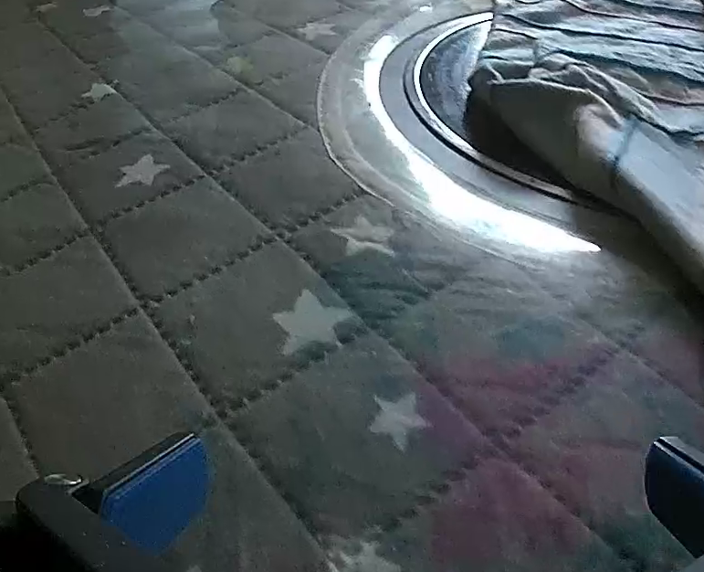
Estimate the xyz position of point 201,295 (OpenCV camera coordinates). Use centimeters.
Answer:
(-5.0, 0.3, 21.8)

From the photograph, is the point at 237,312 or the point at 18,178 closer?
the point at 237,312

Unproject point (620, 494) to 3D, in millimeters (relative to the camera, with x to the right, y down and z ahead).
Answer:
(66, 53, 155)

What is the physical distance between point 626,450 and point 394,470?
61 millimetres

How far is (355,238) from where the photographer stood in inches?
9.27

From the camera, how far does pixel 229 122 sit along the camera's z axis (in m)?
0.305

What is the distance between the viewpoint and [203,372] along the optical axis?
194 millimetres

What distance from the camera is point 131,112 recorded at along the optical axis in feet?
1.051

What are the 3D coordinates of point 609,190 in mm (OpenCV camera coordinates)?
(97, -36, 242)

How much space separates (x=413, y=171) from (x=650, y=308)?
0.360 ft

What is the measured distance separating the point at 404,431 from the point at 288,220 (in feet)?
0.330

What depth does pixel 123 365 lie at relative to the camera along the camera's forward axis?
19.7cm

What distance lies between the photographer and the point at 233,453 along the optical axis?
6.80 inches

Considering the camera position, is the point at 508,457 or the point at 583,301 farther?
the point at 583,301

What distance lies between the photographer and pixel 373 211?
24.6 cm

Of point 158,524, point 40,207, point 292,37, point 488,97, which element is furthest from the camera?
point 292,37

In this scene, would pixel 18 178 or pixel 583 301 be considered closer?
pixel 583 301

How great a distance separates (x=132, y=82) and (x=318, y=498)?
0.272m

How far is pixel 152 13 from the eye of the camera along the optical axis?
434 millimetres

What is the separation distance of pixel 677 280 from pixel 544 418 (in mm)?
78

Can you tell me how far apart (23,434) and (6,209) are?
12.6 centimetres

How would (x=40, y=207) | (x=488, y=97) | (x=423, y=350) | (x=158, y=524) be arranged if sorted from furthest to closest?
(x=488, y=97)
(x=40, y=207)
(x=423, y=350)
(x=158, y=524)

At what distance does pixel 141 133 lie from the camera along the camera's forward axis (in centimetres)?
30.2
